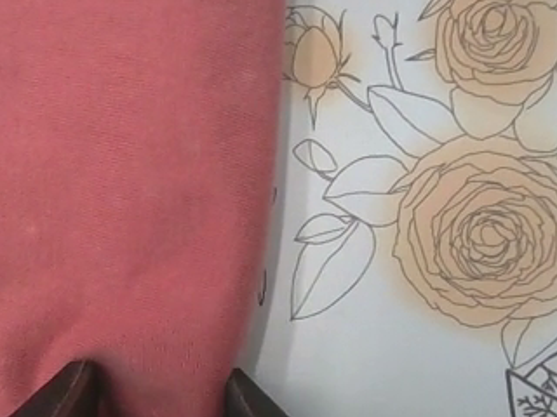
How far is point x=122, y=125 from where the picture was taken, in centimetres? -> 14.7 centimetres
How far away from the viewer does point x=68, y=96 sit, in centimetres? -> 14.7 centimetres
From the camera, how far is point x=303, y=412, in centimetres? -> 14.8 centimetres
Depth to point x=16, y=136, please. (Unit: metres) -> 0.147 metres
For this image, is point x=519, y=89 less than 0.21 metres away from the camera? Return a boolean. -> True
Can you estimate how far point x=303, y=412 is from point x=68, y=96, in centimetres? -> 8.6 centimetres
